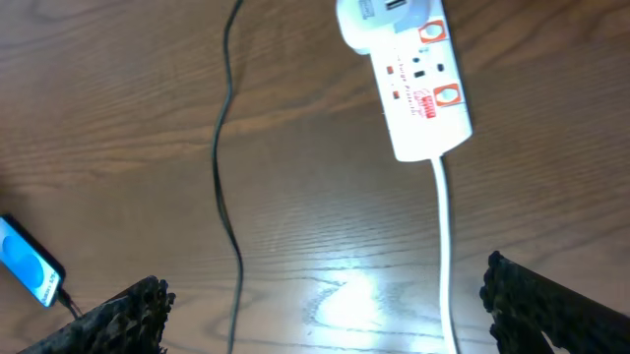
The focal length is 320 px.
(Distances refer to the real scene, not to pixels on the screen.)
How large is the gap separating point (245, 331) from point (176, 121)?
269 mm

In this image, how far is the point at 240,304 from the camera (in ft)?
1.261

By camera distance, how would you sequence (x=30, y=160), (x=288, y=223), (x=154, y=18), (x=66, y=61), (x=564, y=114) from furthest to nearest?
1. (x=30, y=160)
2. (x=66, y=61)
3. (x=154, y=18)
4. (x=288, y=223)
5. (x=564, y=114)

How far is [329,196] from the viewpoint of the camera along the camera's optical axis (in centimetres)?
33.3

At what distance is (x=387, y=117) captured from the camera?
0.928 feet

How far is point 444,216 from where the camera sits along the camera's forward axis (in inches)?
11.61

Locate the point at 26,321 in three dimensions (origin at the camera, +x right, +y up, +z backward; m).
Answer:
(-0.475, -0.242, -0.527)

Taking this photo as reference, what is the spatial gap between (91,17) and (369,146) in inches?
15.71

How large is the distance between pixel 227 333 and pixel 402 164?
11.65 inches

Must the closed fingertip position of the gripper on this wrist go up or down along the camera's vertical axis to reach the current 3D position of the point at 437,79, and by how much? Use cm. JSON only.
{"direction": "up", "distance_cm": 11.5}

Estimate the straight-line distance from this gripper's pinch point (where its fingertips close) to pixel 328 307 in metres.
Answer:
0.276

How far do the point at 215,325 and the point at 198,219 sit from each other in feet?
0.450

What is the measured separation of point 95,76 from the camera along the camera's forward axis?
1.376 feet

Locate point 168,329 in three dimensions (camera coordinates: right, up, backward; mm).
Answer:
(-193, -208, -427)

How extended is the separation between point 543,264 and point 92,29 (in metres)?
0.576

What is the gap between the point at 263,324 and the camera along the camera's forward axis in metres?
0.377

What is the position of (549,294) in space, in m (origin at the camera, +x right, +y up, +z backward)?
(0.054, -0.027, -0.072)

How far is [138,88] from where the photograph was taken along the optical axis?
0.398m

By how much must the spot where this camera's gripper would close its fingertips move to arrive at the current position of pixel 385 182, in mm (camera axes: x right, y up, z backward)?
(72, 28, -218)

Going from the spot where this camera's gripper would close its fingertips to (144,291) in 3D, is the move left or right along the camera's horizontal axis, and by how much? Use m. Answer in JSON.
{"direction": "left", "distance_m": 0.045}

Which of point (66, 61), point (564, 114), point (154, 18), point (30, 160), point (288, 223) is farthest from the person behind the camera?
point (30, 160)

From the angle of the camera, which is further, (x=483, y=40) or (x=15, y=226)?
(x=15, y=226)

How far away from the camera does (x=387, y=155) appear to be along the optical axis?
0.310 m

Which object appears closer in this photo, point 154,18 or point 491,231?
point 491,231

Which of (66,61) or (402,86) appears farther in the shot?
(66,61)

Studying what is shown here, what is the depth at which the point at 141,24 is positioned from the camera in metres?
0.387

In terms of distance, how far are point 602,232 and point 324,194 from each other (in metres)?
0.240
